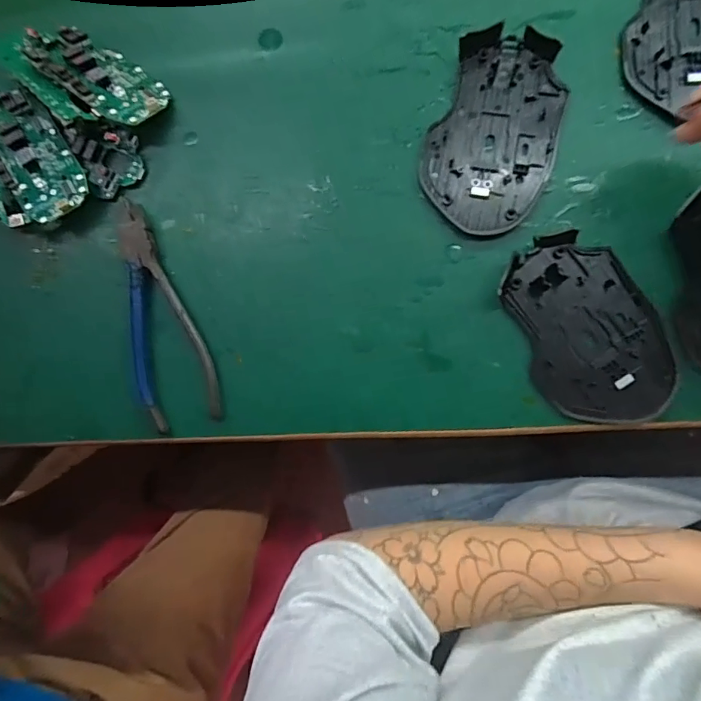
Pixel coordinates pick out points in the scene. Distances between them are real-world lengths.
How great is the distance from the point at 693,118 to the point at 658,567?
0.769 ft

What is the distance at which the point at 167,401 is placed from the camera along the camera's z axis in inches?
12.03

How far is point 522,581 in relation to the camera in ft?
0.906

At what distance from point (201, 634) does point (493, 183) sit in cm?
56.5

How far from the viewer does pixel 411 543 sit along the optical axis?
0.295 metres

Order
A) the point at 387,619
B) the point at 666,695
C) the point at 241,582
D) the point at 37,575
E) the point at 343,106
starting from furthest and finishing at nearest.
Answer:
the point at 37,575, the point at 241,582, the point at 343,106, the point at 387,619, the point at 666,695

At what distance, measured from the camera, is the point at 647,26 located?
268 mm

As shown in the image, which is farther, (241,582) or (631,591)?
(241,582)

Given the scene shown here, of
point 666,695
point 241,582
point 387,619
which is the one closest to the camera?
point 666,695

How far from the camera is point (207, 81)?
30.1cm

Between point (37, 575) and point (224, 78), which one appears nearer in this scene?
point (224, 78)

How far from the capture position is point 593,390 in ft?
0.882

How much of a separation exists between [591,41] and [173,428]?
1.144 feet

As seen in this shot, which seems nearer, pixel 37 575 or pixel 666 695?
pixel 666 695

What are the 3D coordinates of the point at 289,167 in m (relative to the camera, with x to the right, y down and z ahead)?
(-0.039, -0.117, 0.297)

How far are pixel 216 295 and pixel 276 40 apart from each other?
167 mm

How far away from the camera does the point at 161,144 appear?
0.307 meters

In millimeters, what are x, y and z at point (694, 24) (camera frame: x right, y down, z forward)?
(196, -186, 265)

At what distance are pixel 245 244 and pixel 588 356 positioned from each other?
0.219 m

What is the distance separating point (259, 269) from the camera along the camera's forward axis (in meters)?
0.296

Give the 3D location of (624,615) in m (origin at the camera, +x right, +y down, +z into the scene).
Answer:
(0.157, 0.151, 0.266)

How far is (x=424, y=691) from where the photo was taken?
0.240m

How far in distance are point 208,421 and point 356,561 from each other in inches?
5.00
